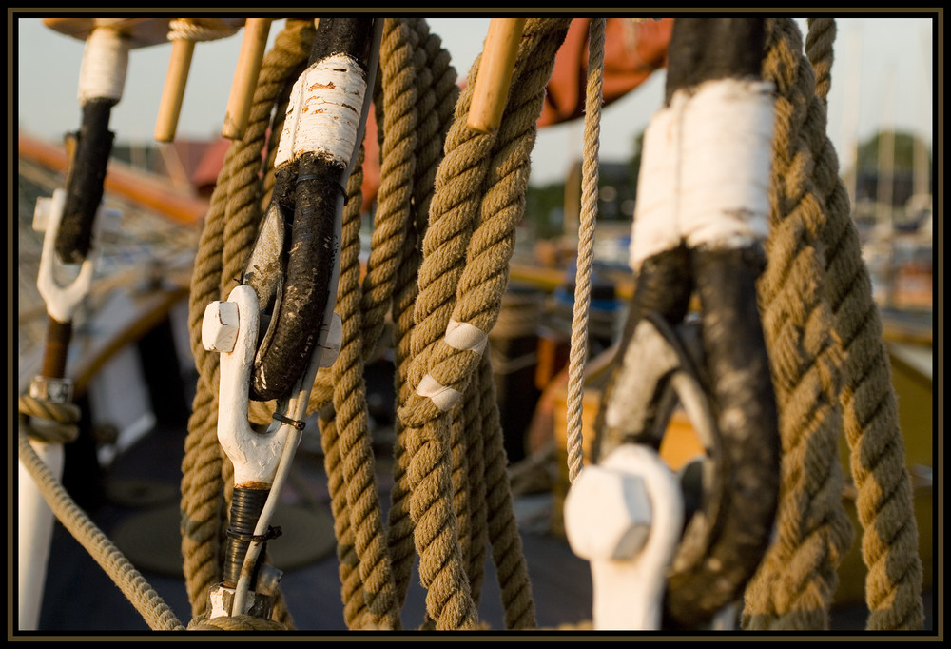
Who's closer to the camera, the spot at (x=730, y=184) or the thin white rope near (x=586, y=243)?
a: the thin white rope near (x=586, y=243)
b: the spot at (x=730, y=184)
b: the spot at (x=730, y=184)
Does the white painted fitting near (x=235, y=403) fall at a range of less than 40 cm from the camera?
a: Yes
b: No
b: No
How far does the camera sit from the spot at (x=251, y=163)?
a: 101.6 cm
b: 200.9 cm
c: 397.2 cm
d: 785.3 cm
a: 101.6 cm
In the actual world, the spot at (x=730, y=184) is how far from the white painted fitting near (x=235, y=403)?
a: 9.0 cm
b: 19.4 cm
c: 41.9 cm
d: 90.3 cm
c: 41.9 cm
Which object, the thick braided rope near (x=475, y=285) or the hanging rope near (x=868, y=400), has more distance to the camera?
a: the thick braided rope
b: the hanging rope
a: the thick braided rope
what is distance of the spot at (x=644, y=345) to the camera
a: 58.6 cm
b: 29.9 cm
a: 58.6 cm
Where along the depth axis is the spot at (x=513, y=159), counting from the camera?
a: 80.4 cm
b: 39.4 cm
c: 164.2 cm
a: 80.4 cm
